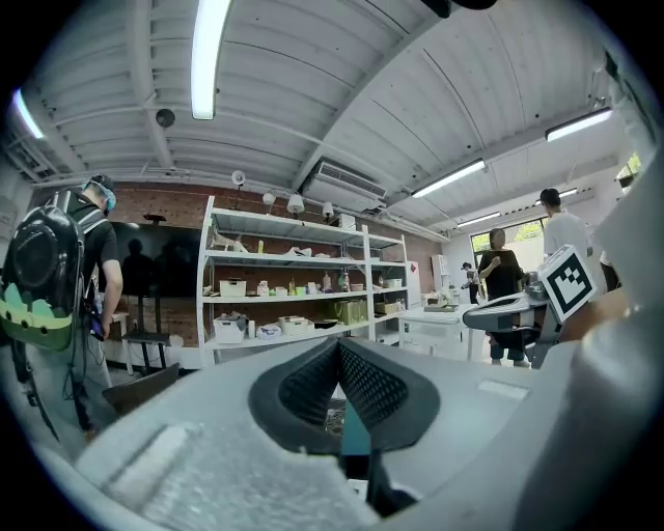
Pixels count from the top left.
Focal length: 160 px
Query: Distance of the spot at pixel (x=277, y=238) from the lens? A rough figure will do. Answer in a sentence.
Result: The camera is 2.1 m from the spot at pixel (x=277, y=238).
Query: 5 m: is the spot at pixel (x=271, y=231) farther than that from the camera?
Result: no
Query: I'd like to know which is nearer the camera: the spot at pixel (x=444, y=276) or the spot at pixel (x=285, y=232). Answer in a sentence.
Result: It looks like the spot at pixel (x=285, y=232) is nearer.
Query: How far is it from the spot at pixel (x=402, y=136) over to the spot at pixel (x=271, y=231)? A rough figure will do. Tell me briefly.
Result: 2.1 m or so.
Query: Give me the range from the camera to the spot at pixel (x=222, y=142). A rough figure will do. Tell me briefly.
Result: Roughly 1.4 m from the viewpoint.
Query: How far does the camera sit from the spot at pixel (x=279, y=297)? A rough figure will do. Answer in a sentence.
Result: That's 1.5 m.
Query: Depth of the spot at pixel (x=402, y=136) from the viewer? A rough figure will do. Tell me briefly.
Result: Somewhere near 1.5 m.
